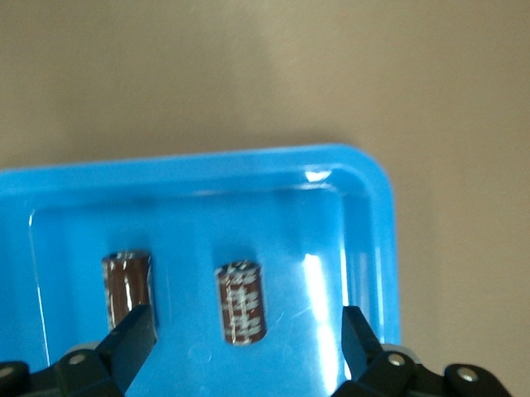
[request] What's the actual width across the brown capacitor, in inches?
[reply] 1.1
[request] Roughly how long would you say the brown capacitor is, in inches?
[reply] 2.1
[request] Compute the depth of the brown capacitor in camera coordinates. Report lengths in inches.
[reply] 7.9
